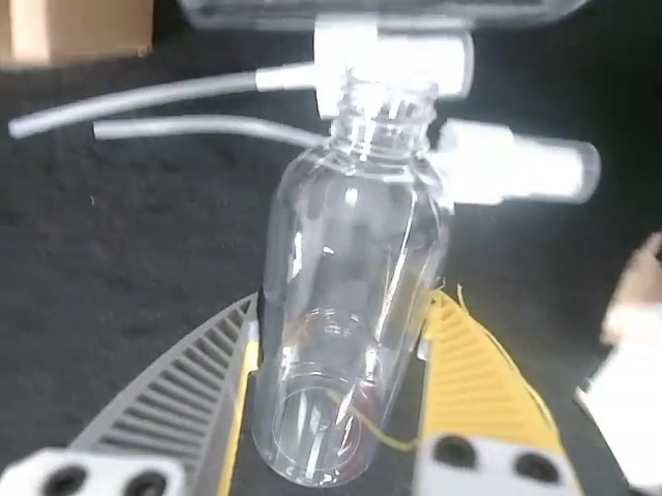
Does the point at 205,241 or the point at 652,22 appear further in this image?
the point at 205,241

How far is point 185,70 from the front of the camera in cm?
15.7

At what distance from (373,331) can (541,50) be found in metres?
0.10

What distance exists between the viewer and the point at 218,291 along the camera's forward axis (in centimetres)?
18.9

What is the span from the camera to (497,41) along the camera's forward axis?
13.8cm

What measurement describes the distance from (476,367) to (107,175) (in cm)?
14.7

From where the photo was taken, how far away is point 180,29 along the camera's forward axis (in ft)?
0.50

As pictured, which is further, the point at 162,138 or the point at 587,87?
the point at 162,138

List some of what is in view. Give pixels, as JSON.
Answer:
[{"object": "clear plastic bottle", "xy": [352, 228]}]

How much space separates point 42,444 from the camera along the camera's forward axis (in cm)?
24.2

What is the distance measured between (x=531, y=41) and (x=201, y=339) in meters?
0.12

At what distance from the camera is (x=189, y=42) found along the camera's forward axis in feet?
0.50

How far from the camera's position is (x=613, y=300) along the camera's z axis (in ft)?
0.53

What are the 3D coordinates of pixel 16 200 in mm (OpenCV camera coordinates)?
(-122, -16, 190)

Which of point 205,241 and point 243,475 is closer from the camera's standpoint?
point 205,241

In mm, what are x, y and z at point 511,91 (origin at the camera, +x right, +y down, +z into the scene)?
(58, -45, 142)

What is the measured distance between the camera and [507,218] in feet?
0.52

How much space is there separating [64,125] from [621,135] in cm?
18.8
